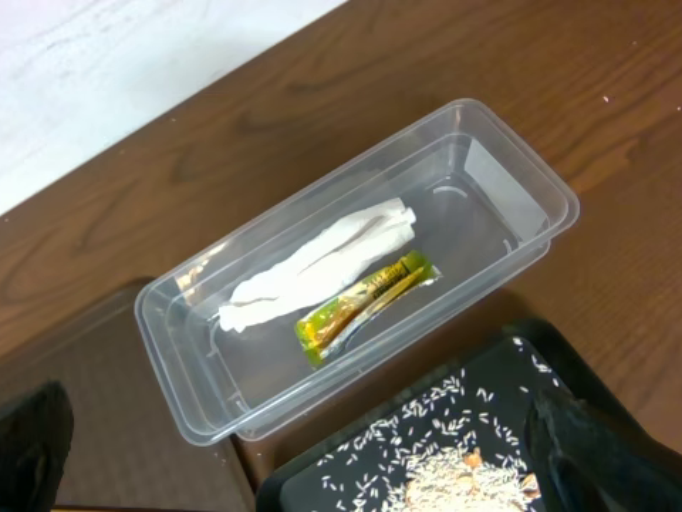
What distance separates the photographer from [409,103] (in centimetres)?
50.2

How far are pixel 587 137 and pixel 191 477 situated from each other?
1.586 feet

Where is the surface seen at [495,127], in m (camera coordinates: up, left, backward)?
(0.098, -0.116, -0.362)

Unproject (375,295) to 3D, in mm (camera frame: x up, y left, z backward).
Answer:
(-34, -29, -406)

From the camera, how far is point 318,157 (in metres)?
0.491

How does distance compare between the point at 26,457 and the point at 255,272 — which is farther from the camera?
the point at 255,272

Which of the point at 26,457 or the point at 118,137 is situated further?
the point at 118,137

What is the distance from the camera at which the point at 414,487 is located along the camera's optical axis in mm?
370

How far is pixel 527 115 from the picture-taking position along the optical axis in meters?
0.481

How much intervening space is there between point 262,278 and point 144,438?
18.5cm

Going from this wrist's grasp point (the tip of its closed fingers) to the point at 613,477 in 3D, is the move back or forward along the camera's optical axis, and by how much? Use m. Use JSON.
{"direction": "back", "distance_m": 0.020}

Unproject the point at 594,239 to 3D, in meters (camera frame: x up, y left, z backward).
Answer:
(0.014, -0.222, -0.429)

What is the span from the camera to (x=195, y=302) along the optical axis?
0.401m

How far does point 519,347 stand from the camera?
39.9 centimetres

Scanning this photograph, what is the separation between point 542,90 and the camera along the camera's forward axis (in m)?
0.489

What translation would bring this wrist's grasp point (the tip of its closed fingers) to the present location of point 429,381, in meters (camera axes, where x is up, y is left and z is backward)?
(-0.071, -0.083, -0.302)

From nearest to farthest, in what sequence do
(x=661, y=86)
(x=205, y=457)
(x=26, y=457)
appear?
1. (x=26, y=457)
2. (x=205, y=457)
3. (x=661, y=86)

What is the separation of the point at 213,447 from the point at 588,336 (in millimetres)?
332

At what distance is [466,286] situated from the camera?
38.2cm

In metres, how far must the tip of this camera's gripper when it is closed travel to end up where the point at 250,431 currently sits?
0.330

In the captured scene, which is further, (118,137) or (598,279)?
(118,137)

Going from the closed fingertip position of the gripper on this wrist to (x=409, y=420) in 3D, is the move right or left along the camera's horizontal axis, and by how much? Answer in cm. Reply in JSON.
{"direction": "right", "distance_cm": 6.6}

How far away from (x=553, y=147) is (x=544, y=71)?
91 mm

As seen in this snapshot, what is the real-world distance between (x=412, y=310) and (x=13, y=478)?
0.366 m

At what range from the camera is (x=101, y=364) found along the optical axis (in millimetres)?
436

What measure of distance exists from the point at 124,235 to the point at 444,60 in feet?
1.313

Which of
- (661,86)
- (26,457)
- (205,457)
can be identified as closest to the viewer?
(26,457)
